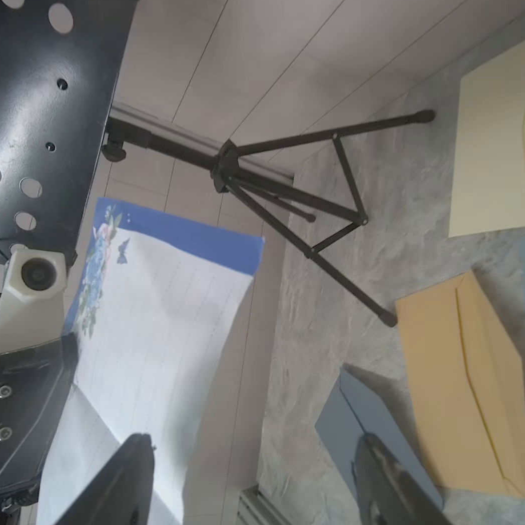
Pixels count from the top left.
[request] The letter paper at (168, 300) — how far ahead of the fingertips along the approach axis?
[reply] 4.0 cm
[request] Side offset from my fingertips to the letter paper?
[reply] Left 3.1 cm
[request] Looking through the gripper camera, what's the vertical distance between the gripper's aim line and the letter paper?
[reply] Up 1.9 cm
